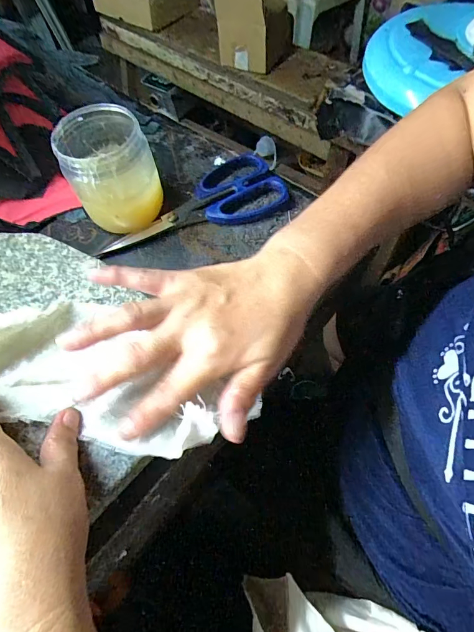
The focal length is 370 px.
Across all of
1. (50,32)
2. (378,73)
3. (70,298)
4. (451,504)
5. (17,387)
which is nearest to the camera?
(451,504)

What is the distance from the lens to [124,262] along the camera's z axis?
0.337m

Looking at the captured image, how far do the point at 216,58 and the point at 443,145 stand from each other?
0.971m

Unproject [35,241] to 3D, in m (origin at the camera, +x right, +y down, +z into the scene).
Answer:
(-0.183, -0.068, 0.333)

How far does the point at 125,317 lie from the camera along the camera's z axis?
22.3 centimetres

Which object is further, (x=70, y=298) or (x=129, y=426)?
(x=70, y=298)

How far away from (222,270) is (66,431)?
144mm

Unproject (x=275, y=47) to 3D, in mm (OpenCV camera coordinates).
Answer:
(109, -766, 1051)

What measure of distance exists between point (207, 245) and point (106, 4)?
1235mm

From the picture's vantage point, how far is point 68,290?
0.303 meters

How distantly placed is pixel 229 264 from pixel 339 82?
0.510m

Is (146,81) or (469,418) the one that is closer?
(469,418)

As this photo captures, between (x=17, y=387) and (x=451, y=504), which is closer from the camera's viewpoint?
(x=451, y=504)

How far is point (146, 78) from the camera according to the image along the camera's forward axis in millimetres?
1227

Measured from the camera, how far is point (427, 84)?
0.531 metres

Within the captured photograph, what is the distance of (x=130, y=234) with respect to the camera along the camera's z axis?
0.349m

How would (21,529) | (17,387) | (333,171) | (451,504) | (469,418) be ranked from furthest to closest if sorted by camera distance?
1. (333,171)
2. (17,387)
3. (451,504)
4. (469,418)
5. (21,529)

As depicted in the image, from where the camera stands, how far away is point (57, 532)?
0.168 m

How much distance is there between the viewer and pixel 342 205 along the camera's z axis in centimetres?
26.3

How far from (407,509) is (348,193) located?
0.830 feet

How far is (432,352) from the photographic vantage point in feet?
0.925

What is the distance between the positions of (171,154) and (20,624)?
1.299ft

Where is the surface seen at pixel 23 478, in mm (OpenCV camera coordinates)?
(-106, 81, 184)
